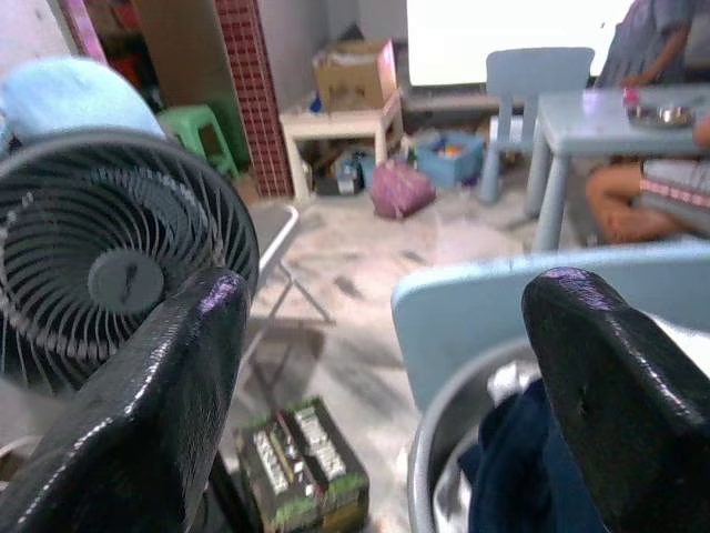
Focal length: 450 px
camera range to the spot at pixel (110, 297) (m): 0.422
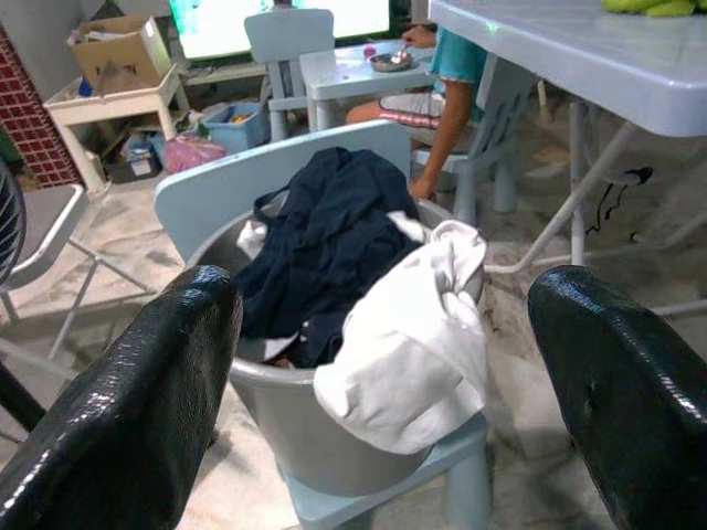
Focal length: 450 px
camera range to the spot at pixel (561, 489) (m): 0.874
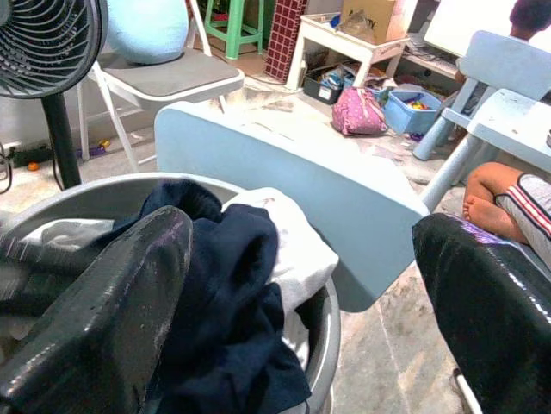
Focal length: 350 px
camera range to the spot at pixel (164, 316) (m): 0.084
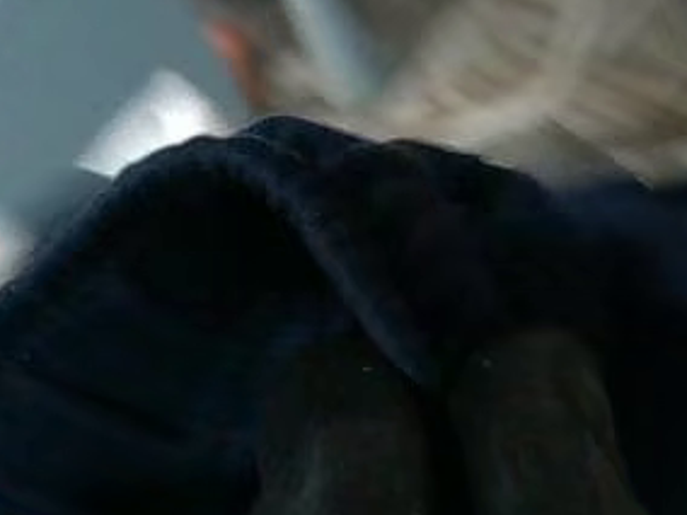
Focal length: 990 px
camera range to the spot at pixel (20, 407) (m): 0.105
